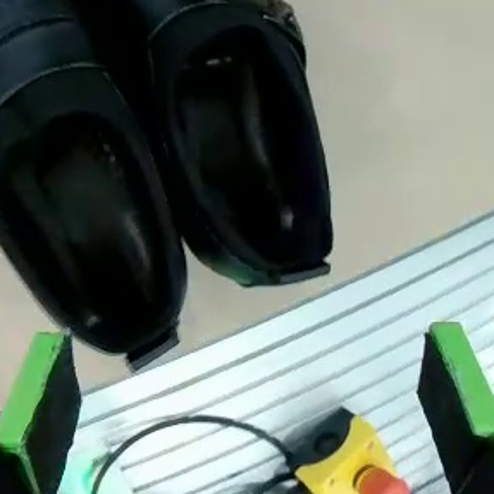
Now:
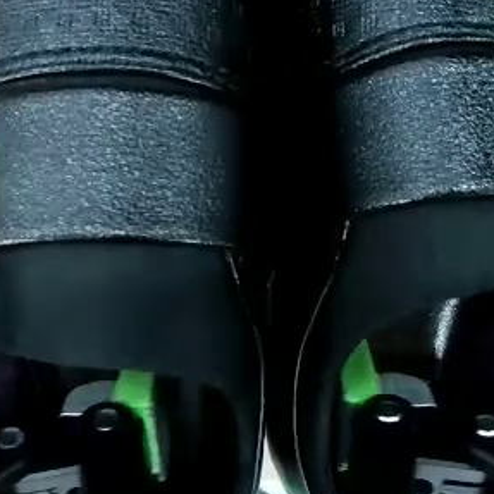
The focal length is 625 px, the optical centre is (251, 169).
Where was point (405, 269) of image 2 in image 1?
[175, 54]
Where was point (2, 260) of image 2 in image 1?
[14, 100]
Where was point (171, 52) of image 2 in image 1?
[56, 10]
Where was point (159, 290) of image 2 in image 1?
[79, 86]
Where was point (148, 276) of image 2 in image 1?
[74, 82]
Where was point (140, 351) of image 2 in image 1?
[79, 110]
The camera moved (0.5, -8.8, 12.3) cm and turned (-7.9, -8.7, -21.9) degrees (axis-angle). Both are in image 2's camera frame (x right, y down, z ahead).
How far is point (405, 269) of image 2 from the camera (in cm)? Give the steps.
Same point in image 1: (175, 54)
Lens distortion: small
Without the rotation = (175, 54) rotated by (7.9, 8.7, 21.9) degrees = (334, -39)
Disparity in y = -39 − 269 = -308 px
Pixels from centre = -39 − 169 = -208 px
Depth = (focal length × move down − pixels from centre × move ahead) / disparity = (625 × (-8.8) − (-208) × 12.3) / (-308) = (-5500 − (-2558.4)) / (-308) = -2941.6 / (-308) = 9.6 cm
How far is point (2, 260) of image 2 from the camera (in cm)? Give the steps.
Same point in image 1: (14, 100)
Lens distortion: too large to triangulate
Depth by eye ≈ 8.4 cm
